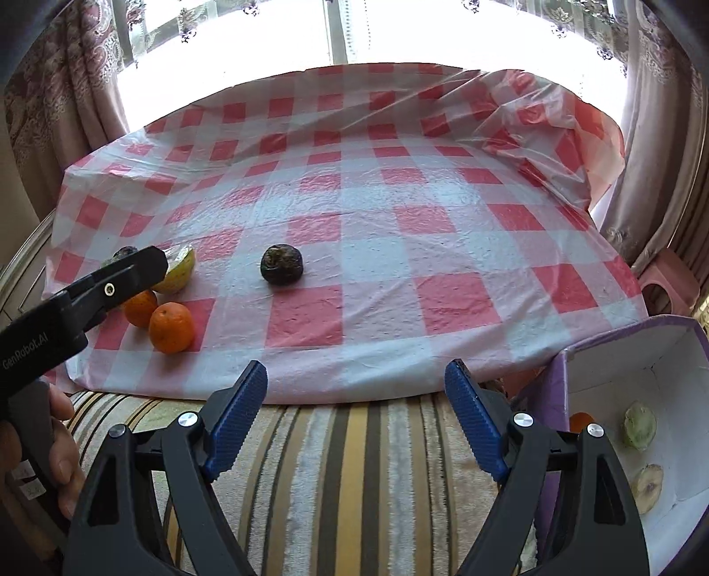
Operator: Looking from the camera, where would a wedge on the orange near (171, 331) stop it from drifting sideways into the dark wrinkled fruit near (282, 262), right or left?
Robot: right
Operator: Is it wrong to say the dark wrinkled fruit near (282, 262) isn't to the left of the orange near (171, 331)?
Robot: no
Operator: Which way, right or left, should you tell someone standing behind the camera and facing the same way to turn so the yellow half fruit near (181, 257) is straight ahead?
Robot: left
